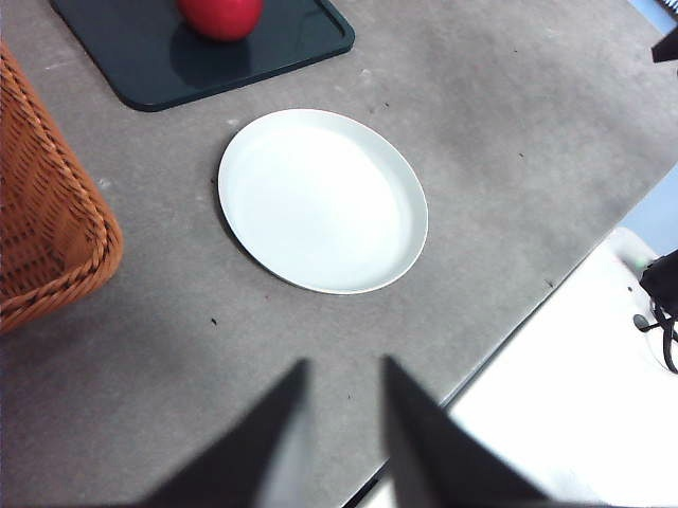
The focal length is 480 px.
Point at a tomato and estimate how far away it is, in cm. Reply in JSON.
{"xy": [220, 16], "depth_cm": 43.3}
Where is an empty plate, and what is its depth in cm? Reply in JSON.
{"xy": [323, 200], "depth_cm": 42.6}
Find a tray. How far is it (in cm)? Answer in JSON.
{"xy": [139, 54], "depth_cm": 42.8}
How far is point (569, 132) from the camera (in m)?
0.604
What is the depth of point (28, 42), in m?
0.401
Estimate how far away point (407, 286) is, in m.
0.418
